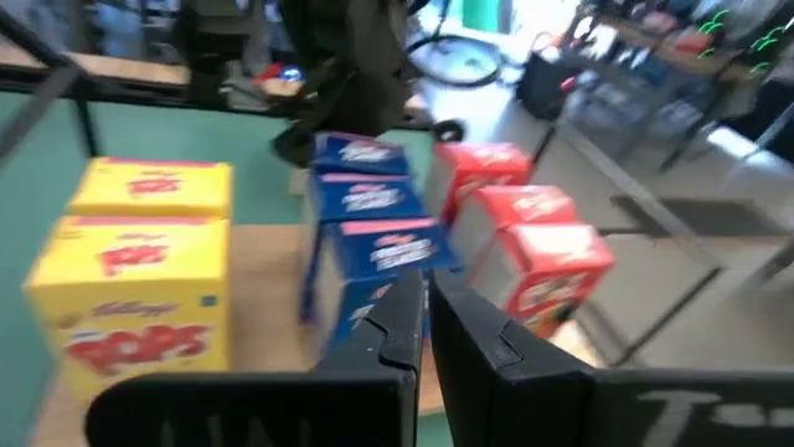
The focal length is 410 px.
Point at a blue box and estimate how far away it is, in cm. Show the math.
Position in the image: (349, 153)
Opposite edges: (314, 152), (405, 155)
Span in the image = sqrt((405 - 314)**2 + (155 - 152)**2) = 91 px
Physical span ~ 6.5 cm
Depth = focal length * physical span / span in the image = 410 * 6.5 / 91 = 29.3 cm
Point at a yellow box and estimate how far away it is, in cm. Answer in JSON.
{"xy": [128, 284], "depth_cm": 16.5}
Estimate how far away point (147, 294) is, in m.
0.170
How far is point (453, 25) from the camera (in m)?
4.331
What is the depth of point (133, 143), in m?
0.476
